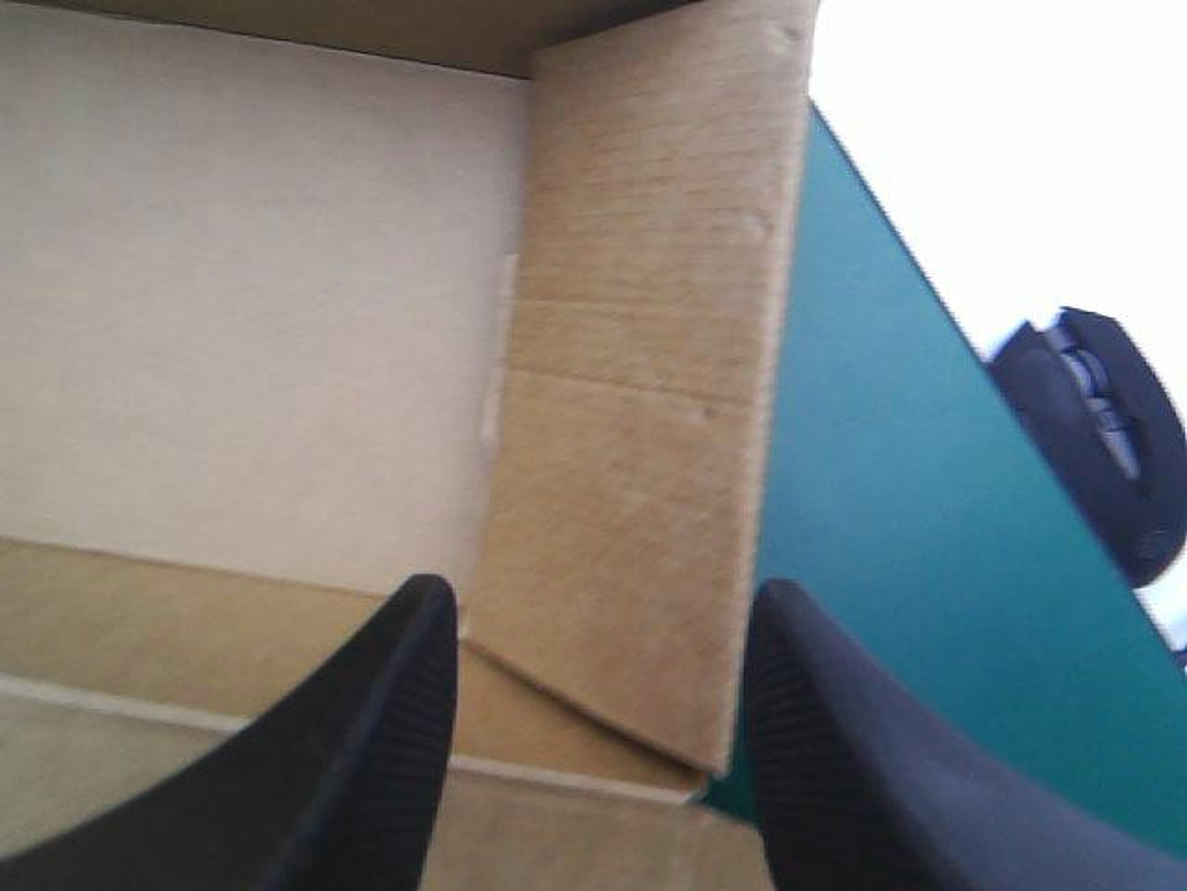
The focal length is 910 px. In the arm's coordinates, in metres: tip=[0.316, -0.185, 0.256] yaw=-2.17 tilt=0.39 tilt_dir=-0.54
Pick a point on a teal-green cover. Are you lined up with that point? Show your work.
Teal-green cover: pixel (917, 511)
Where the gripper would land: (604, 514)
Gap right in the image ≈ 0.101 m
Gap up in the image ≈ 0.003 m
Image right, in the arm's axes = (cos(yaw), sin(yaw)) = (cos(-2.17), sin(-2.17)) = (-0.564, -0.826)
Image up, in the arm's axes = (-sin(yaw), cos(yaw)) = (0.826, -0.564)
Move = gap right · image right + gap up · image up = 0.101 · (-0.564, -0.826) + 0.003 · (0.826, -0.564) = (-0.054, -0.085) m
New position = tip + move = (0.316, -0.185) + (-0.054, -0.085) = (0.262, -0.270) m
Length of the move = √((-0.054)² + (-0.085)²) = 0.101 m
Lined up (within 0.02 m)? 0.101 ≥ 0.02, so no
